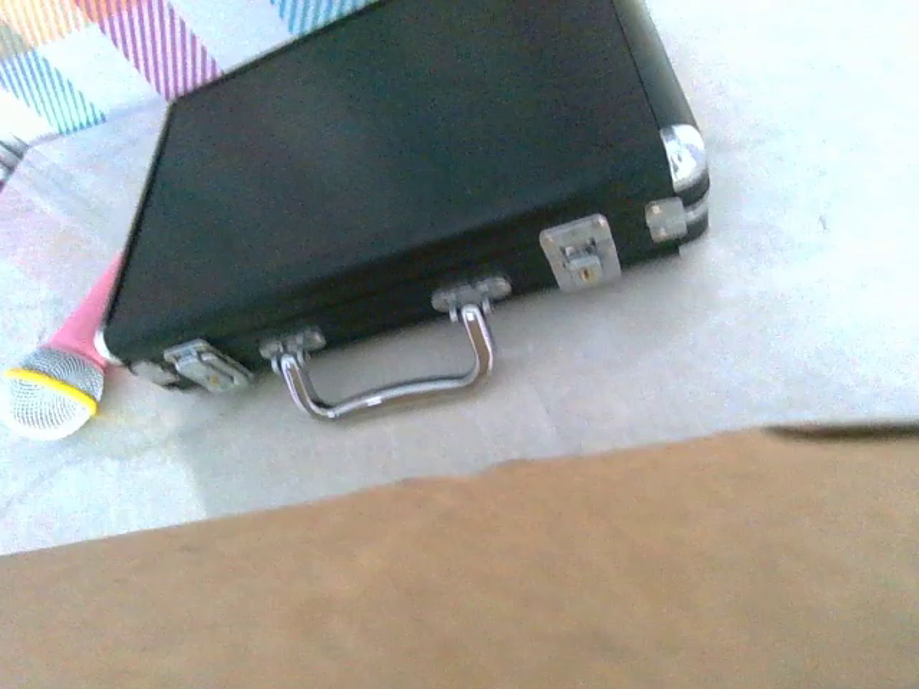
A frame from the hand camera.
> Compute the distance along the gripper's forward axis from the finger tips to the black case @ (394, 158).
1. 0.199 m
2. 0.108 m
1
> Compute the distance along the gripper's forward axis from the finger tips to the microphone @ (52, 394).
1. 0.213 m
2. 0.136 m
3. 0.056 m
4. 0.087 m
1
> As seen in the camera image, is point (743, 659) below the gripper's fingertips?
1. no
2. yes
2
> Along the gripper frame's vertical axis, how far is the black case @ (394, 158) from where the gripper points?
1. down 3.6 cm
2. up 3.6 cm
2
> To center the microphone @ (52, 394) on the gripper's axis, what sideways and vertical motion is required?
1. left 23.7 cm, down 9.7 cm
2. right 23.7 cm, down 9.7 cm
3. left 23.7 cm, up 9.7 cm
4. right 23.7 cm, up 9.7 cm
1
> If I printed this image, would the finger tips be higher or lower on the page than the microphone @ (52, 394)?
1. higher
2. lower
2
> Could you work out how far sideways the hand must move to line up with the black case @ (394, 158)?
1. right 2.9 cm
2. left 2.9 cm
2
